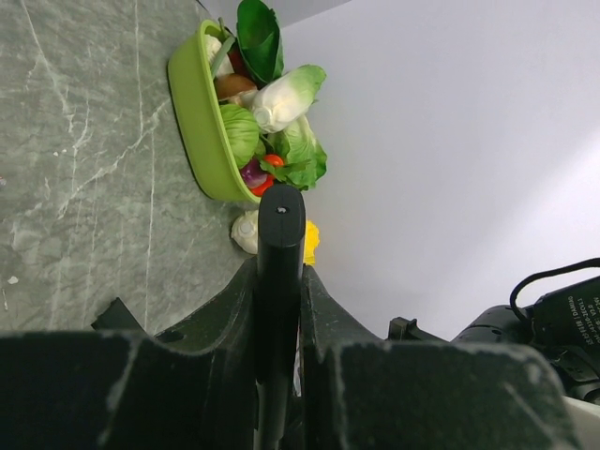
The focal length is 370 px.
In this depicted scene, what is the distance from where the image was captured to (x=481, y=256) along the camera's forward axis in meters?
0.75

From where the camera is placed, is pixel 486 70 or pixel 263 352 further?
pixel 486 70

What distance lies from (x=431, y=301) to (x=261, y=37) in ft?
2.00

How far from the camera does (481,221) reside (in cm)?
74.7

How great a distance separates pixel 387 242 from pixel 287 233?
28.75 inches

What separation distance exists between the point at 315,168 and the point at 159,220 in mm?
392

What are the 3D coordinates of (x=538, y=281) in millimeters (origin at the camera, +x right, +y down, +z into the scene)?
(474, 107, 719)

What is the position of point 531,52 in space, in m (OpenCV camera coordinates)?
(0.453, -0.340, 0.707)

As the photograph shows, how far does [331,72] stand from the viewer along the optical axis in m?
0.82

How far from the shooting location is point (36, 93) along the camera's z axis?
0.33 m

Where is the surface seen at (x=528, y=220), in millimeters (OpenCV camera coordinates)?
(456, -13, 722)

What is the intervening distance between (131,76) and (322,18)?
1.746 ft

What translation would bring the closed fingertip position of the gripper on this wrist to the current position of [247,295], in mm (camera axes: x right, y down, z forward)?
(-9, 2, -43)

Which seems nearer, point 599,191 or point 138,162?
point 138,162

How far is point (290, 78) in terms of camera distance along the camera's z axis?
625 mm

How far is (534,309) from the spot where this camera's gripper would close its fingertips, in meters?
0.20

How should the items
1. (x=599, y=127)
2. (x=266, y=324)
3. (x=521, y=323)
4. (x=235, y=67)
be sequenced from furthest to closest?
1. (x=599, y=127)
2. (x=235, y=67)
3. (x=521, y=323)
4. (x=266, y=324)

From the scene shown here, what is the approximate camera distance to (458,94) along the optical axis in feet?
2.46

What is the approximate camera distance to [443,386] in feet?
0.10

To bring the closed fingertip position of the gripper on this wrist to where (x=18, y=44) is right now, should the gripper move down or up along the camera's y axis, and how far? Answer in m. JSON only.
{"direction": "up", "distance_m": 0.179}

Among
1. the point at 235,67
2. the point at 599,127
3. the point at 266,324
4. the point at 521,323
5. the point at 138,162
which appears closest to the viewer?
the point at 266,324

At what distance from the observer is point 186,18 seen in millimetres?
631

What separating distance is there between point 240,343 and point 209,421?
19mm

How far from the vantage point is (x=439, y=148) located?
0.76 metres

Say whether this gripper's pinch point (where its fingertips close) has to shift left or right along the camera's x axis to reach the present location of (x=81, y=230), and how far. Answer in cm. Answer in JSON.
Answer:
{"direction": "left", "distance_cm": 19.7}

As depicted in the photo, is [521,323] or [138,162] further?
[138,162]

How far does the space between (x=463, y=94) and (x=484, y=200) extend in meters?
0.22
